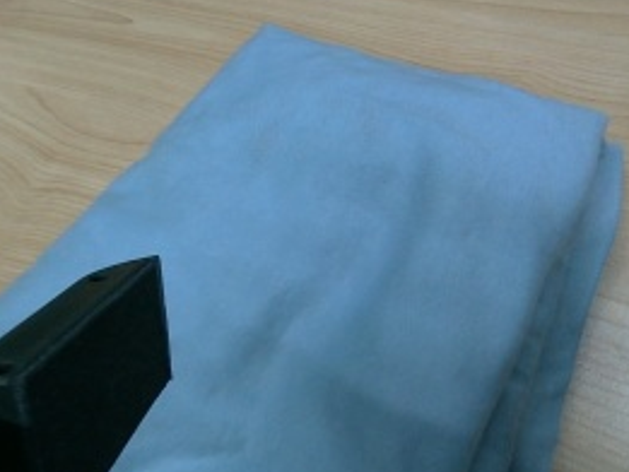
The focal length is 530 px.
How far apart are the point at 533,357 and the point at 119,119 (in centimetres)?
20.9

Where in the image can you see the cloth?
[362, 304]

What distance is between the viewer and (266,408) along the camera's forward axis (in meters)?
0.139

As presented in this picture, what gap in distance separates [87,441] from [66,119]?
223mm

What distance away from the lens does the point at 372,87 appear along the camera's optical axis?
178 millimetres

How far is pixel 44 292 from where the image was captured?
0.172 metres

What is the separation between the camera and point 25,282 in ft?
0.585

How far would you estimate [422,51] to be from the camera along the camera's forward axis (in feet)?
0.760

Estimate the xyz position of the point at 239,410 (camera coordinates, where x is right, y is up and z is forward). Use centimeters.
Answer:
(-2.0, -4.8, 14.2)

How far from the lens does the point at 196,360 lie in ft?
0.487

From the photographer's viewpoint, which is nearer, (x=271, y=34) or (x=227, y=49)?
(x=271, y=34)

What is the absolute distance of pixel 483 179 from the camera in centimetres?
14.4

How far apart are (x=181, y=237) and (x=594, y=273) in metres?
0.125

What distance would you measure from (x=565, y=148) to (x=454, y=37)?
0.338 feet

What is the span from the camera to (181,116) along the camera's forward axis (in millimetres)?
208

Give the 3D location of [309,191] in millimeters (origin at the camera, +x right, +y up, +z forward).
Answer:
(-1, 13, 159)

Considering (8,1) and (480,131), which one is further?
(8,1)

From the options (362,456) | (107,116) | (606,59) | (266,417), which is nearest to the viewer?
(362,456)
